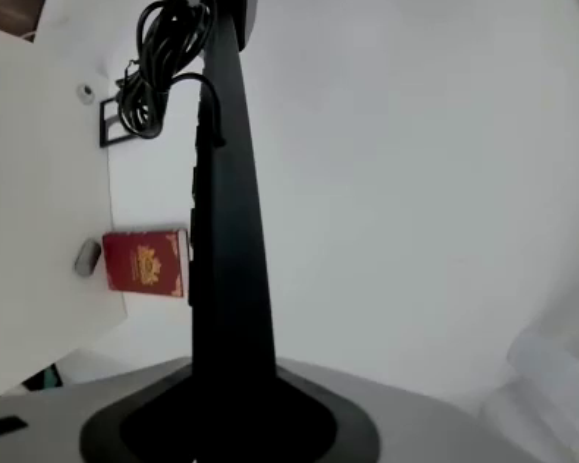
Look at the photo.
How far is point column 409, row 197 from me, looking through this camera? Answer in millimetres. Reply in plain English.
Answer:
Close to 496 millimeters.
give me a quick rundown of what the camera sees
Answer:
A long black bar runs up through the middle of the view, with a coiled cable near its top end. Behind it are pale, mostly white surfaces, with a book and a small grey object to the left. The bottom edge is filled by a blurry grey and black shape close to the camera.
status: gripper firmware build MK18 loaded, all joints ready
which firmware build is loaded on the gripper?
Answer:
The gripper has firmware build MK18 loaded.
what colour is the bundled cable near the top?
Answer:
Black
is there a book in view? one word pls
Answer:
Yes
